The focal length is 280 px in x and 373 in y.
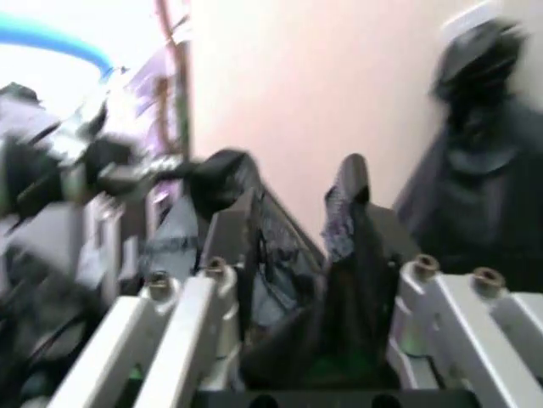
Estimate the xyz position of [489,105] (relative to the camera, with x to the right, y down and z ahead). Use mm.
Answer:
(224, -75, 273)

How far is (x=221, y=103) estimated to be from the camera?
0.611 meters

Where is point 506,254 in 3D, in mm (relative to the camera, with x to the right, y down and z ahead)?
(232, 35, 264)

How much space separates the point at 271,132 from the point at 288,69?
8.7cm

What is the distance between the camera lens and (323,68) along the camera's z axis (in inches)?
17.32

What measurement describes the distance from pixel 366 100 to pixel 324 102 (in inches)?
2.76

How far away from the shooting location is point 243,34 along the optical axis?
56.5cm

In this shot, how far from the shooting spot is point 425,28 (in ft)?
1.119

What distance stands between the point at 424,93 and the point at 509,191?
5.04 inches

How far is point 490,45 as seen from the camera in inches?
10.28

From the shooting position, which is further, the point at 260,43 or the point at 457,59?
the point at 260,43

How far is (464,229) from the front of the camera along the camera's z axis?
0.286 m

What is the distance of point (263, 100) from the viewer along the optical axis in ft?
1.728

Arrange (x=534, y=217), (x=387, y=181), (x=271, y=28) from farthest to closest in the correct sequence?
(x=271, y=28)
(x=387, y=181)
(x=534, y=217)

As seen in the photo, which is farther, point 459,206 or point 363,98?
point 363,98

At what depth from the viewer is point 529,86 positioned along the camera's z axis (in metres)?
0.275

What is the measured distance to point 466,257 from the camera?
0.284 m

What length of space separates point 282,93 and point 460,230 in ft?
1.060

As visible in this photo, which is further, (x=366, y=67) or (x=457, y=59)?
(x=366, y=67)

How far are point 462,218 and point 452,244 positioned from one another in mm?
23

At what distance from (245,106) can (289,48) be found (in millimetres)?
125

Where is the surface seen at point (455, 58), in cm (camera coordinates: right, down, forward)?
(18.9, -11.1, 27.4)

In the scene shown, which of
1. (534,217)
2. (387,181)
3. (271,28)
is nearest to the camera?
(534,217)
